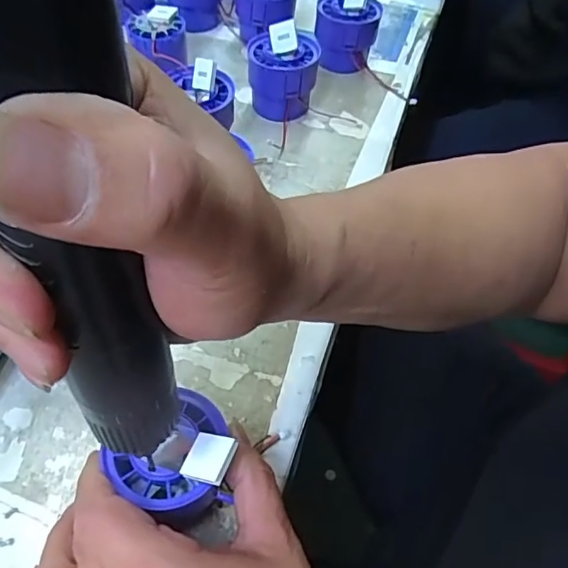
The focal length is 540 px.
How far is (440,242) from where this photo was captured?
9.34 inches

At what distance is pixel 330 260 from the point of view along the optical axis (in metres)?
0.19

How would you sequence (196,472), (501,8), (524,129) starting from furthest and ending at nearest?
1. (501,8)
2. (524,129)
3. (196,472)

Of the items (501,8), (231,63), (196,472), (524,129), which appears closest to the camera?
(196,472)

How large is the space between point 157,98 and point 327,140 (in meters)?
0.33

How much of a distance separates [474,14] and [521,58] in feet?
0.32

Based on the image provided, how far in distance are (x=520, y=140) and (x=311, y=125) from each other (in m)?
0.40

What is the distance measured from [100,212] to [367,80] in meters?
0.45

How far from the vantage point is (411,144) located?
801 millimetres

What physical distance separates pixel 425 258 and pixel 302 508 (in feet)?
1.16

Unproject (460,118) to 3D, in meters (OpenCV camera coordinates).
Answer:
(0.242, -0.226, 0.765)

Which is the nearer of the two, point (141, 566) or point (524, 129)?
point (141, 566)

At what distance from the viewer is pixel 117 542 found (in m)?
0.20

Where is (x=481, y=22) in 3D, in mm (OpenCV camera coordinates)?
(289, -383, 827)

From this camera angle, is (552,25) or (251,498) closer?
(251,498)

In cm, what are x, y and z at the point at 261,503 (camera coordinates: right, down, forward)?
(-1.0, 9.6, 22.9)

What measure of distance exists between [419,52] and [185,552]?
49.4 cm

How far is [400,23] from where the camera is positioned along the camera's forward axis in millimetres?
562

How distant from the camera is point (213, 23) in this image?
0.53 meters

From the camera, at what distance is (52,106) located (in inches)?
3.28

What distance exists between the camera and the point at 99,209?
8.7 cm

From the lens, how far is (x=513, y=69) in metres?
0.81

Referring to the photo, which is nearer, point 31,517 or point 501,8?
point 31,517
